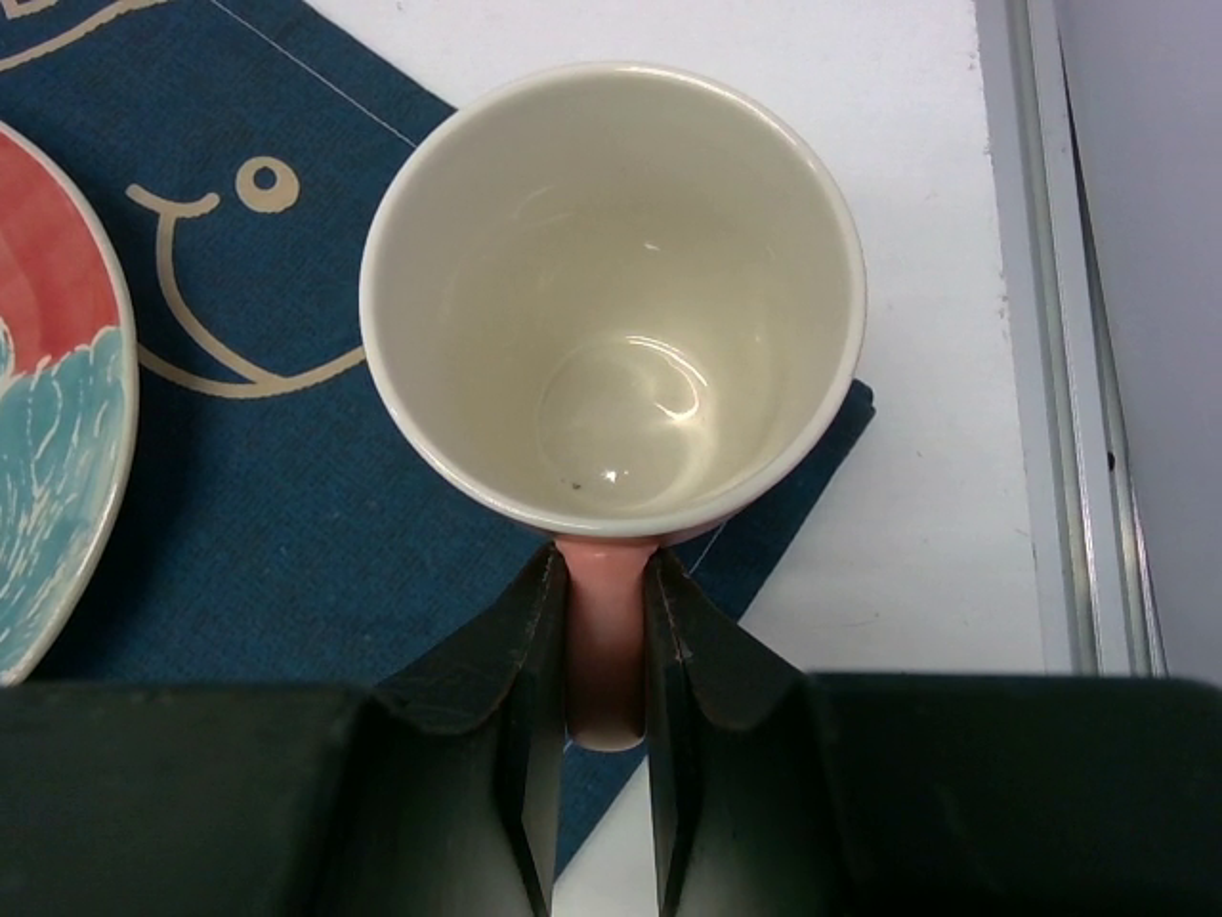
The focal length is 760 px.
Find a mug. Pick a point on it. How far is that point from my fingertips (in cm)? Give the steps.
Where the fingertips would meet: pixel (604, 561), depth ≈ 14.9 cm
Mug: pixel (611, 287), depth ≈ 16.3 cm
Forward = object depth - fingertip depth = 16.3 - 14.9 = 1.4 cm
Right of the fingertips ≈ 0.2 cm
Down from the fingertips ≈ -5.7 cm
Straight-line distance = sqrt(forward^2 + right^2 + down^2) = sqrt(1.4^2 + 0.2^2 + (-5.7)^2) = 5.9 cm
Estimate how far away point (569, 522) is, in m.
0.113
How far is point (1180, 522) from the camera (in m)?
0.236
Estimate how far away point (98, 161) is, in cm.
23.3
